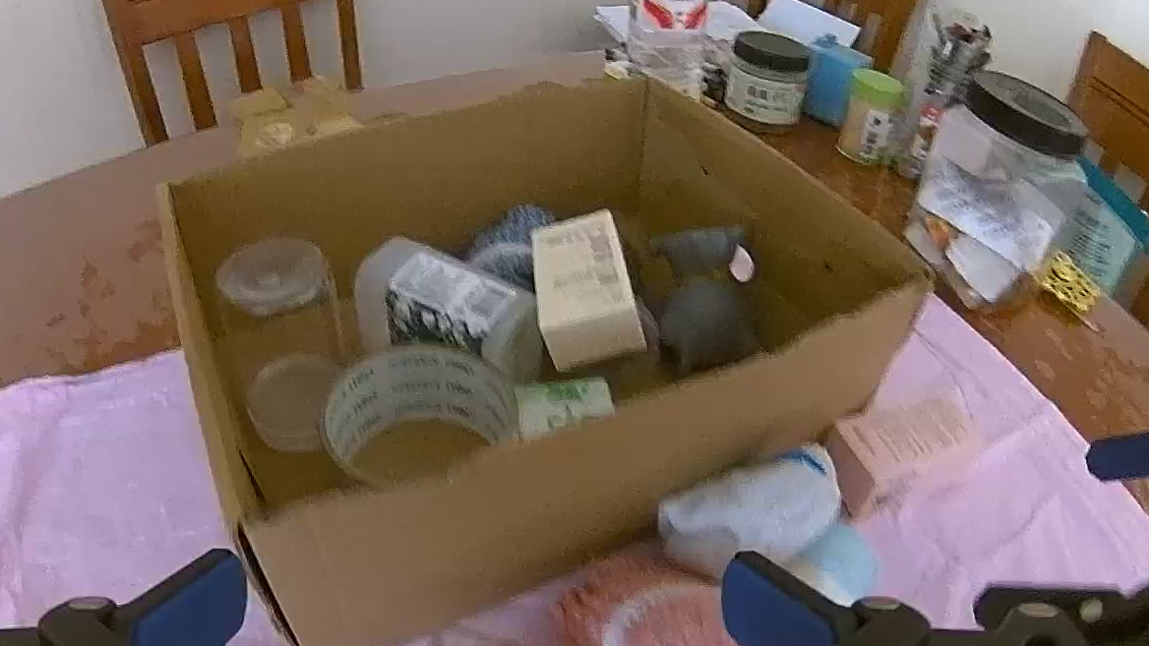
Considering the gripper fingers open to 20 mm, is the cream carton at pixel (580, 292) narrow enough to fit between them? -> No.
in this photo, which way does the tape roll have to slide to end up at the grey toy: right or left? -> Right.
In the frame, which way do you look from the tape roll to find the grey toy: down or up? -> Up.
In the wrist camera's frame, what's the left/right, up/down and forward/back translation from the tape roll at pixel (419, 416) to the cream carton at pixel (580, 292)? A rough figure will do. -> Right by 71 mm, up by 54 mm, back by 37 mm.
